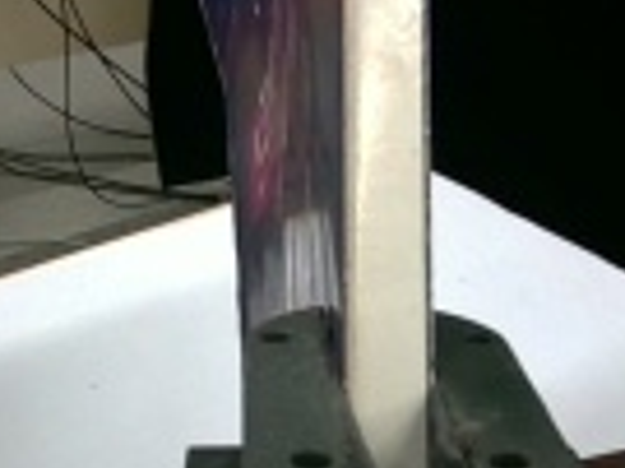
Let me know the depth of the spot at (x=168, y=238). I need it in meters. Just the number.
0.588
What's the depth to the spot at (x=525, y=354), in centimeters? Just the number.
50.6
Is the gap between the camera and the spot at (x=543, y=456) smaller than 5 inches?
yes
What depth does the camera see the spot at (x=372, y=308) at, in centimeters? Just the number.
9.2
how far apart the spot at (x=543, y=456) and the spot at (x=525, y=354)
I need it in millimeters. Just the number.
437
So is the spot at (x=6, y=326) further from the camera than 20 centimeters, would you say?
yes
